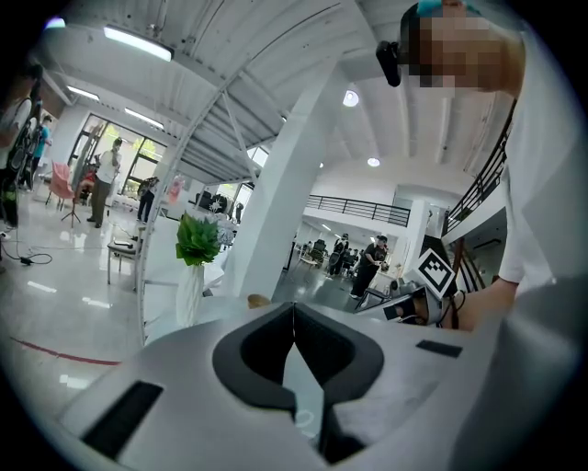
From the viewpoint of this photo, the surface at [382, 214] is 206.2 inches away.
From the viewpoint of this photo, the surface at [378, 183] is 215.3 inches away.
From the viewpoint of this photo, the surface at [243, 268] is 25.5 inches away.
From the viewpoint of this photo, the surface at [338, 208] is 250.5 inches away.
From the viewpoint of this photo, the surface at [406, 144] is 155.6 inches away.
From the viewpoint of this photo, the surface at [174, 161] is 17.8 inches away.
